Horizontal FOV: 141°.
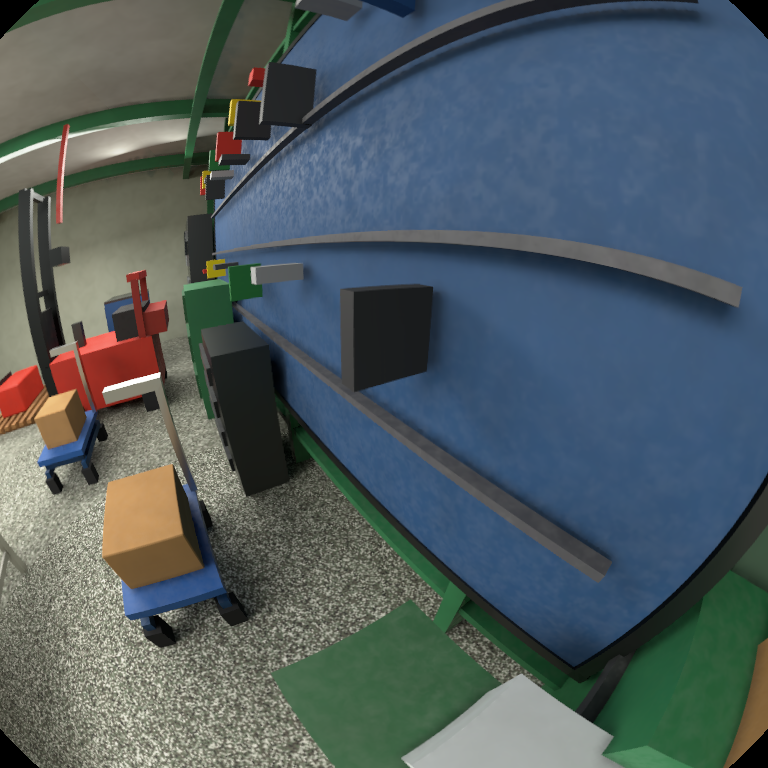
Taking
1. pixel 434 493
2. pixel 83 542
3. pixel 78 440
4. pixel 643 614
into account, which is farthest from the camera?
pixel 78 440

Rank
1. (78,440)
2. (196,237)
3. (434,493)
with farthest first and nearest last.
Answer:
(196,237)
(78,440)
(434,493)

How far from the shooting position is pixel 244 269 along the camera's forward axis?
6.385 feet

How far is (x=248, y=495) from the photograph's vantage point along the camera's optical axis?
2252mm

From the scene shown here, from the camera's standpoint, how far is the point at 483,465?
82.7cm

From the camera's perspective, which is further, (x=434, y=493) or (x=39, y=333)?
(x=39, y=333)

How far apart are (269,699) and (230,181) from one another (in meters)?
4.513

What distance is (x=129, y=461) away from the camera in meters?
2.391

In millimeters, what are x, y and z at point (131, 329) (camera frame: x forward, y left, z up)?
(3041, 3251, 702)

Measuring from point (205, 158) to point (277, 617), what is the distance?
7.162m

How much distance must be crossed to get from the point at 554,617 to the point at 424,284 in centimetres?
110.5

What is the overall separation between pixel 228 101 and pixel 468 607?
5.491 metres

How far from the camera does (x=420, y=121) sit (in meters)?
0.668

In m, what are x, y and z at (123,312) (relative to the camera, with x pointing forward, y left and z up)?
(2.899, 3.301, 0.906)

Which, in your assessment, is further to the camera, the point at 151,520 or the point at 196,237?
the point at 196,237

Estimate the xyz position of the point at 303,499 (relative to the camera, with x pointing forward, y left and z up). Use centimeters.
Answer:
(228.9, 63.6, -91.3)

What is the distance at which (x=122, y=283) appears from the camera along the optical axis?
196.78 inches

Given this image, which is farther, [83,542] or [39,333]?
[39,333]

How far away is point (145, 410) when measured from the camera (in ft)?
10.837

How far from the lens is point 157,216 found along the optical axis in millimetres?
4940

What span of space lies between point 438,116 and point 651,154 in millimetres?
563

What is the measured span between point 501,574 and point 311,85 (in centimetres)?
214.2

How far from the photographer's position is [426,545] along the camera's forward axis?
1.166 m
